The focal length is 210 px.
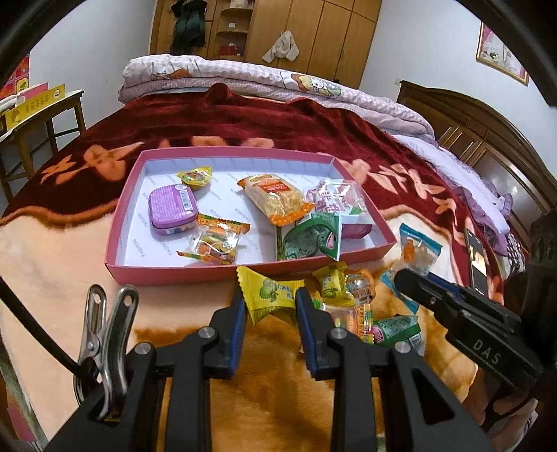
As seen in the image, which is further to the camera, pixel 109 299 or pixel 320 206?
pixel 320 206

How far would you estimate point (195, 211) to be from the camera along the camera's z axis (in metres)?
0.191

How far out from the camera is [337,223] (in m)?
0.196

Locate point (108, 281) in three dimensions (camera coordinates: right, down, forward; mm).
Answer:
(-140, 38, 145)

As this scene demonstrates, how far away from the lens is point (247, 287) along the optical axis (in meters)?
0.110

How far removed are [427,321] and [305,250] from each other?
173mm

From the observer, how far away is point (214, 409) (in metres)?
0.106

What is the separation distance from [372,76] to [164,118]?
286.1 cm

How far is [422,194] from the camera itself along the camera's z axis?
40.3 centimetres

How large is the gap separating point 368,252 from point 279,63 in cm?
282.7

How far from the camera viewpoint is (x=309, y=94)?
2.910 feet

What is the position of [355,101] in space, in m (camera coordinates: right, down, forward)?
(0.477, -0.760, 0.935)

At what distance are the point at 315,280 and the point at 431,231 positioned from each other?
283 mm

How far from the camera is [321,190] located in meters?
0.236

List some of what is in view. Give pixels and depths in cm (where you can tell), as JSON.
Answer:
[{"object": "blanket", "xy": [52, 243]}, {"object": "yellow candy", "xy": [269, 293], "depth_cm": 11.1}, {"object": "pink tray", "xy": [167, 271], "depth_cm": 13.8}]

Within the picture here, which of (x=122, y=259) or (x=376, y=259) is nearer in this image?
(x=122, y=259)

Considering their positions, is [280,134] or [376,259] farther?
[280,134]

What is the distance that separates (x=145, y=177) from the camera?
233 mm
